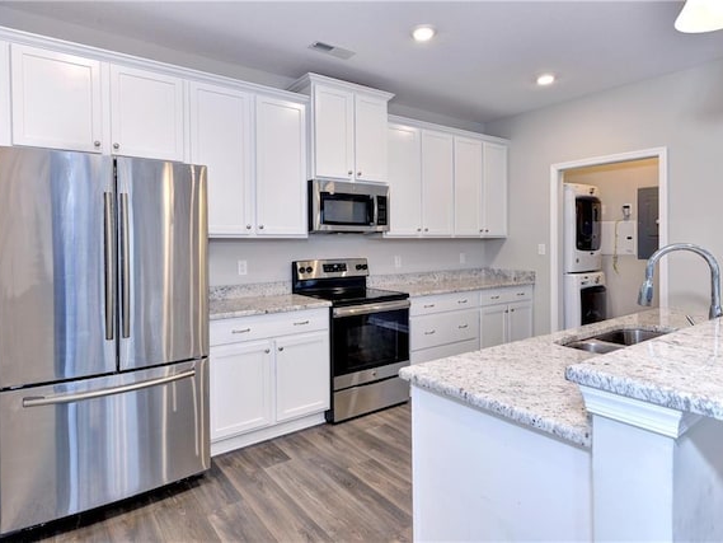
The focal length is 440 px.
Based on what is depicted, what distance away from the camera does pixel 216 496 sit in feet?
7.33

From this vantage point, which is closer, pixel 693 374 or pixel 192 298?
pixel 693 374

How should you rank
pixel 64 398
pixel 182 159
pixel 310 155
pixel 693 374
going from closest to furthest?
pixel 693 374
pixel 64 398
pixel 182 159
pixel 310 155

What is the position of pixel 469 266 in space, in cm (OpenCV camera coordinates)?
(121, -6, 491)

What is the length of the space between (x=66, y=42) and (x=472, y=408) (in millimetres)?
2690

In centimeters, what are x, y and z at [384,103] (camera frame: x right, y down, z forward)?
(19, -137, 358)

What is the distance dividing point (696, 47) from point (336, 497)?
3725 millimetres

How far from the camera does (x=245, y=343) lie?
8.86 ft

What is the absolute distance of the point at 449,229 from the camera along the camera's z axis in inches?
167

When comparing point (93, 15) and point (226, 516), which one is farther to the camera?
point (93, 15)

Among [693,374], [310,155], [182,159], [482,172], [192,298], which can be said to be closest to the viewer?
[693,374]

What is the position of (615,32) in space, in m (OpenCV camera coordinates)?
(1.61, -1.51, 2.77)

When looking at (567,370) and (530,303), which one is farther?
(530,303)

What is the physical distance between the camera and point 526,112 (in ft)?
14.7

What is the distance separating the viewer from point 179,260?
225 centimetres

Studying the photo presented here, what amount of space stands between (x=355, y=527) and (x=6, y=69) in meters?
2.78

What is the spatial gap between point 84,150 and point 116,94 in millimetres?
372

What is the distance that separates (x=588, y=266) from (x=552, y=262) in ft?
2.01

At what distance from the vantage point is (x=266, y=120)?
3.03 metres

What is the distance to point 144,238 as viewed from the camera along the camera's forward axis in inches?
83.9

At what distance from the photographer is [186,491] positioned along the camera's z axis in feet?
7.50

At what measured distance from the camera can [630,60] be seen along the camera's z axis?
10.5ft

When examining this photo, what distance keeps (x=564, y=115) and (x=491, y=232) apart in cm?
129
